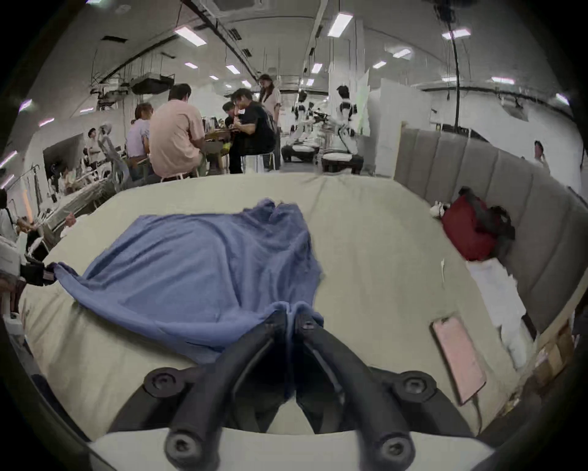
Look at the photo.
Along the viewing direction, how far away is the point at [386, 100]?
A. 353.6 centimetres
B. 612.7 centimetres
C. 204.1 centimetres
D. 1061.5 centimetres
C. 204.1 centimetres
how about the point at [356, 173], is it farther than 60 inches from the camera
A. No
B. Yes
B. Yes
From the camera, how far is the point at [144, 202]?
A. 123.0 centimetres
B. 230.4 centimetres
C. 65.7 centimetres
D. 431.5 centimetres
C. 65.7 centimetres
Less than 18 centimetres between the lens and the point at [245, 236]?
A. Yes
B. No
B. No
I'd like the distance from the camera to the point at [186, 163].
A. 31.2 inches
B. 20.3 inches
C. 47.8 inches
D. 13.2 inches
C. 47.8 inches
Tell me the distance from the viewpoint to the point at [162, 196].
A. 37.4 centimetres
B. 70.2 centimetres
B. 70.2 centimetres
